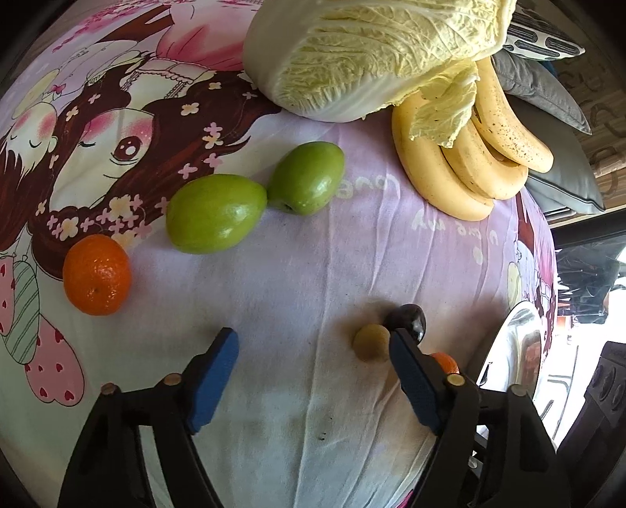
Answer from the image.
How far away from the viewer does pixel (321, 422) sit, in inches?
Depth: 5.2in.

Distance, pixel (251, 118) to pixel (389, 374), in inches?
Close to 8.1in.

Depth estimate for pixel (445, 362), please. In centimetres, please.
I'd estimate 14.0cm.

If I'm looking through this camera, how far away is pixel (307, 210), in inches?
I'd estimate 5.0in.

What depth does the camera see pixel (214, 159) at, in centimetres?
I'd estimate 12.8cm.

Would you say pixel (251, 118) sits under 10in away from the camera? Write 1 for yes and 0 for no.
1

